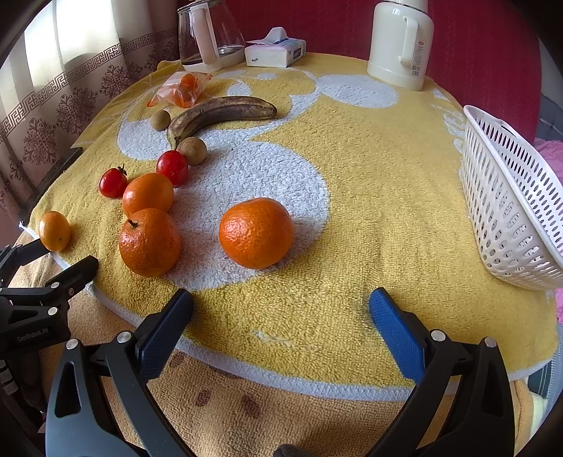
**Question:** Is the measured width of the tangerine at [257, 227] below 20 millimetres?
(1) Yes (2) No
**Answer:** (2) No

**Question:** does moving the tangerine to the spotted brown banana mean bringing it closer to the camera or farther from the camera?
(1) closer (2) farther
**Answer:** (2) farther

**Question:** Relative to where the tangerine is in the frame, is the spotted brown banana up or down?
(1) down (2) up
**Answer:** (2) up

